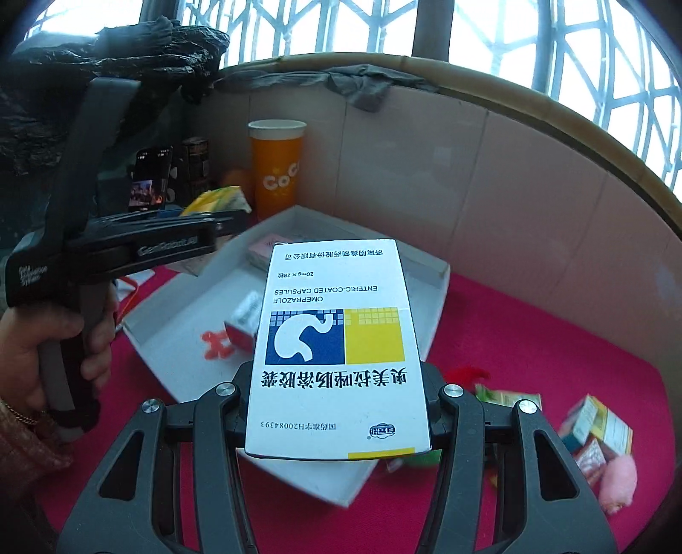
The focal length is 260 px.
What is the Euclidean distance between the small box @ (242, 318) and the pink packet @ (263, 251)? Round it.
12 cm

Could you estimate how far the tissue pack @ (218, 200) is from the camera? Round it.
18 cm

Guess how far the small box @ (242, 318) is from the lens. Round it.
22 cm

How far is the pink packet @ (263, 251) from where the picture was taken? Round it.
31 cm

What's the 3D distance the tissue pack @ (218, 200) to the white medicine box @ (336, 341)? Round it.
16 cm

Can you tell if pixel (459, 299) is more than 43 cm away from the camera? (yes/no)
No

